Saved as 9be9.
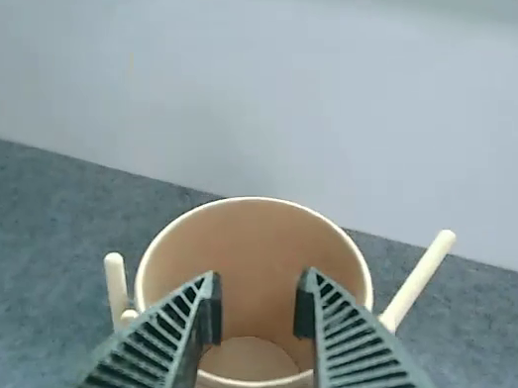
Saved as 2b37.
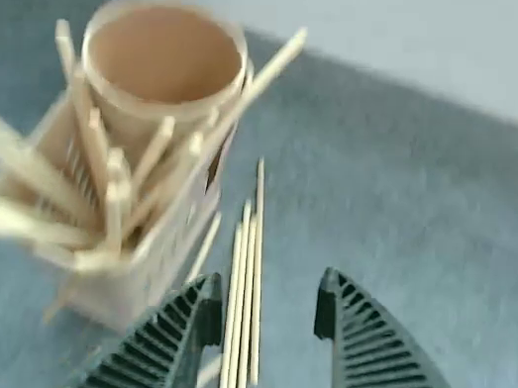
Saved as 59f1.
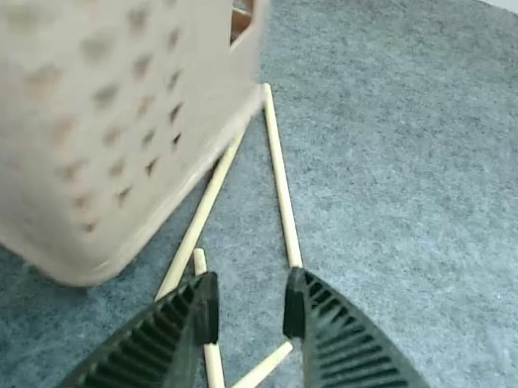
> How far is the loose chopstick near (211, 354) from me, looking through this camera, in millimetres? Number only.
177
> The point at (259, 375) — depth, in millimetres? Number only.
176
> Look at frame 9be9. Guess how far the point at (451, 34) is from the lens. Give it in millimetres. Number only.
311
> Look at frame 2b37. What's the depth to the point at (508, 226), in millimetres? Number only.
436
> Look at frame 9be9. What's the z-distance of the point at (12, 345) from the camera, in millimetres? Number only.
342
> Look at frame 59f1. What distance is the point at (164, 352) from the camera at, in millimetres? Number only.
92
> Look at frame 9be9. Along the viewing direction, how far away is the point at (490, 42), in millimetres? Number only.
305
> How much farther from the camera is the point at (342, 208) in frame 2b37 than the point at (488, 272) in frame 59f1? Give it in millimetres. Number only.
183
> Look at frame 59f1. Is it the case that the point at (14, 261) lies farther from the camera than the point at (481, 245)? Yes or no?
no
